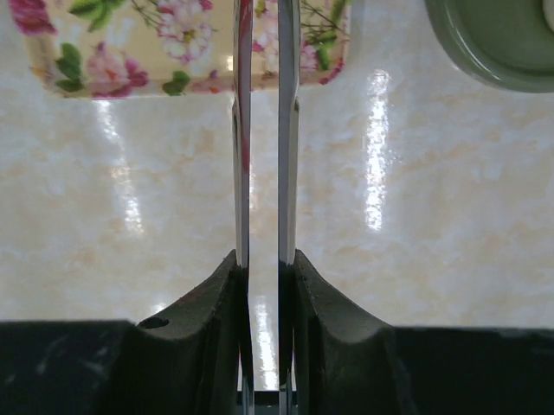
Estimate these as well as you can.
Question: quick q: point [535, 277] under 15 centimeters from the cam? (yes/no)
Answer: No.

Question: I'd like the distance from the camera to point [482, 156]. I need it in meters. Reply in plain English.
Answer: The estimated depth of point [482, 156] from the camera is 0.254 meters.

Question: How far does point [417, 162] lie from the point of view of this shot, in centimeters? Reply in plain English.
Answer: In camera coordinates, point [417, 162] has a depth of 25.8 centimeters.

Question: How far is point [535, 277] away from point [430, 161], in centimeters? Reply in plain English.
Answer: The actual distance between point [535, 277] and point [430, 161] is close to 15.1 centimeters.

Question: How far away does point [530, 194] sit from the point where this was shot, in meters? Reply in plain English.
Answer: In camera coordinates, point [530, 194] has a depth of 0.265 meters.

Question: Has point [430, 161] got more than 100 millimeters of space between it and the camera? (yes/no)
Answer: Yes.

